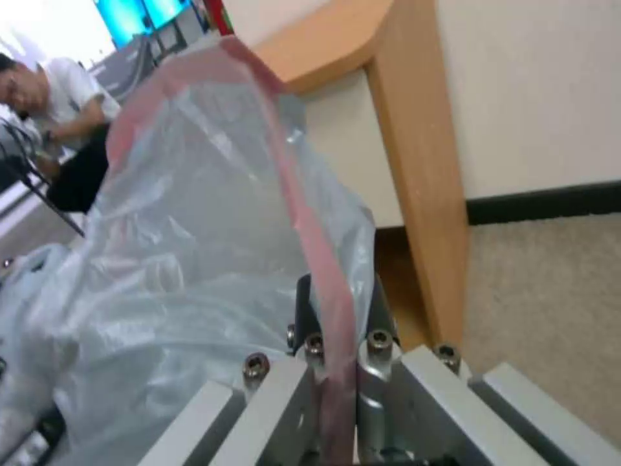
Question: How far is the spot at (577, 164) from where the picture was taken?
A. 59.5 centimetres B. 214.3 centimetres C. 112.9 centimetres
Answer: A

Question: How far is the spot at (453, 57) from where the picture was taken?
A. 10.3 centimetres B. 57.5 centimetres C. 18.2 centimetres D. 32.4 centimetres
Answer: B

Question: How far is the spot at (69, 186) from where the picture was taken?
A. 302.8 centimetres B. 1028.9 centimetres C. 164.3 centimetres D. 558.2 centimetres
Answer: C

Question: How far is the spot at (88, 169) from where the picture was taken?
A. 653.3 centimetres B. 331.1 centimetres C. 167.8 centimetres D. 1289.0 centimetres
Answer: C

